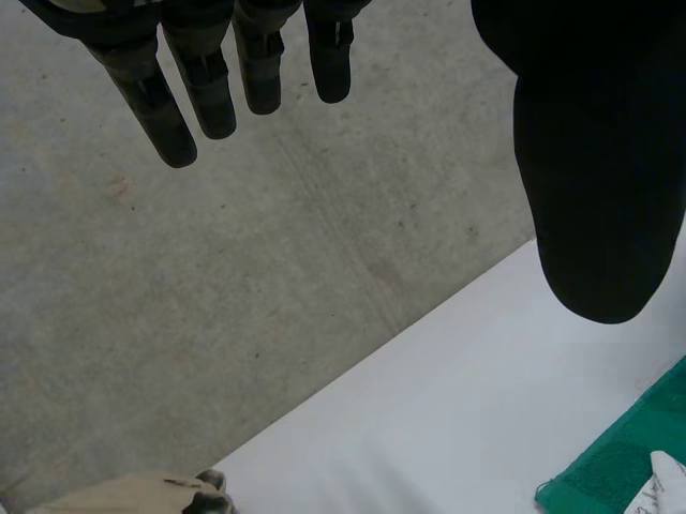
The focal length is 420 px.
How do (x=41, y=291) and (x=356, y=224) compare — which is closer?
(x=41, y=291)

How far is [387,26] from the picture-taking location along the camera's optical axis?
71.5cm

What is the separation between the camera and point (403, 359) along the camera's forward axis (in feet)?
1.91

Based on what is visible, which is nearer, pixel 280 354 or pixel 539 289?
pixel 539 289

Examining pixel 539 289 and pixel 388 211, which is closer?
pixel 539 289

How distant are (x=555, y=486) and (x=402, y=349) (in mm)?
360

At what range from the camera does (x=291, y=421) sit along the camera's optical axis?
1.968 feet

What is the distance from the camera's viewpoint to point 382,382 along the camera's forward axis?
0.55 metres

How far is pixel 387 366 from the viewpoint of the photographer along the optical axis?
591mm

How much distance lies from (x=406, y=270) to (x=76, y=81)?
0.56 meters

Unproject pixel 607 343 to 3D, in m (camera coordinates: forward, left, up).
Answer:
(0.366, -0.231, -0.072)

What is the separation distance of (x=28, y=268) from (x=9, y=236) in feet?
0.16

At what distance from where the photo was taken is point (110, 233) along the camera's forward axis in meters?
0.58

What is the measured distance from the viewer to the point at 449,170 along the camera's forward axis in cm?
73.8

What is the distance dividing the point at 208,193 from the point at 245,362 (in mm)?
257

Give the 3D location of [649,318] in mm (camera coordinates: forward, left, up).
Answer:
(365, -267, -51)

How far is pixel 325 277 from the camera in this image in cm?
66.7
